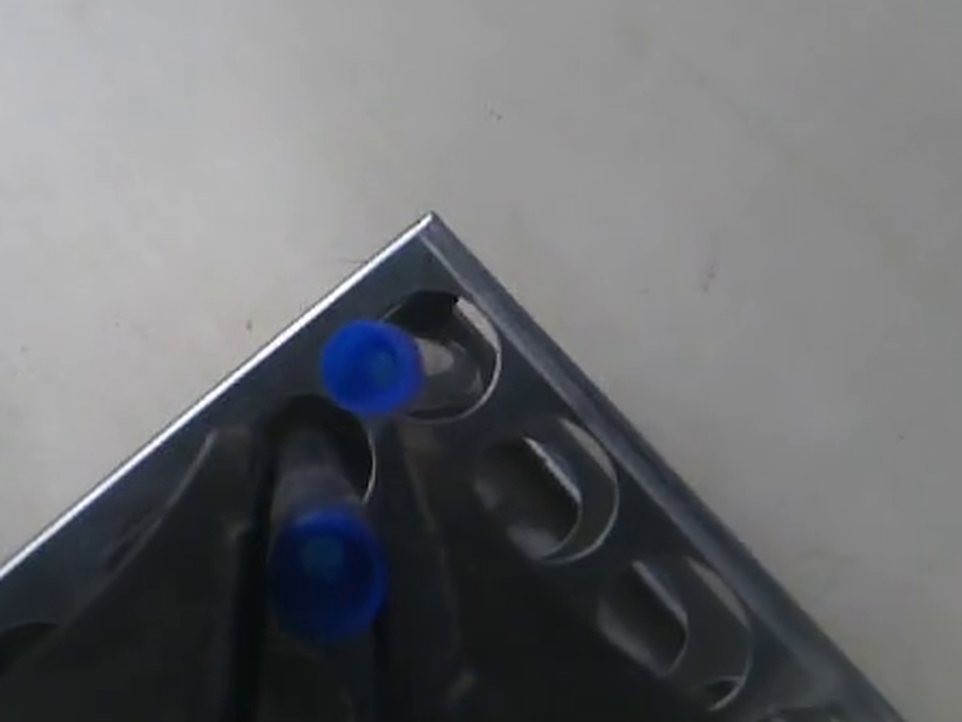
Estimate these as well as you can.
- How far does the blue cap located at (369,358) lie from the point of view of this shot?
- Roughly 128 mm.
